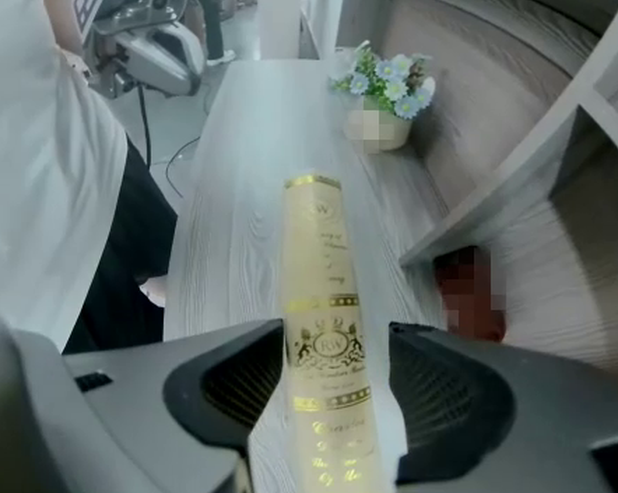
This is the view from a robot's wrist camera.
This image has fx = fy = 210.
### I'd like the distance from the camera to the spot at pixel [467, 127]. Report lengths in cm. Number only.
24.3

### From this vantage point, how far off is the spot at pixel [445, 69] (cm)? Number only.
24.5

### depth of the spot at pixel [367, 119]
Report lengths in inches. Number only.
13.7

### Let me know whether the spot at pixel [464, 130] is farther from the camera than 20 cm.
yes

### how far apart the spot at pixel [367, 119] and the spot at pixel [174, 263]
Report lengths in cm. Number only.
40.9

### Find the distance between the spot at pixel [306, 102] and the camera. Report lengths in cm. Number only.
43.7

